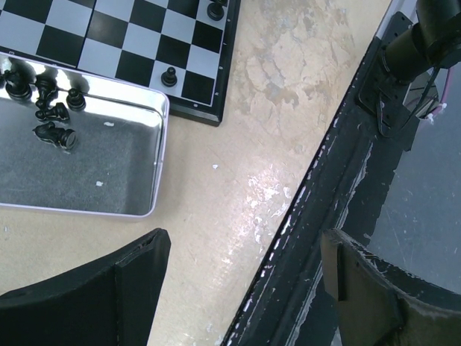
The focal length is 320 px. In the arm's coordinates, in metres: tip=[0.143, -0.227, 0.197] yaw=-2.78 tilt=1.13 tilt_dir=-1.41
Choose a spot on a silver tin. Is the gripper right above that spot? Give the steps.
Silver tin: at (94, 171)
Going straight down, the gripper lands at: (182, 251)
Error right in the image ~ -0.086 m
Error up in the image ~ 0.069 m
Image right, in the arm's axes = (cos(yaw), sin(yaw)) = (cos(-2.78), sin(-2.78)) = (-0.935, -0.354)
Image up, in the arm's axes = (-sin(yaw), cos(yaw)) = (0.354, -0.935)
Move = error right * image right + error up * image up = -0.086 * (-0.935, -0.354) + 0.069 * (0.354, -0.935) = (0.105, -0.034) m
New position = tip + move = (0.143, -0.227) + (0.105, -0.034) = (0.248, -0.261) m
Distance to move = sqrt(0.105**2 + (-0.034)**2) = 0.110 m
Lined up (within 0.02 m)? 0.110 >= 0.02, so no
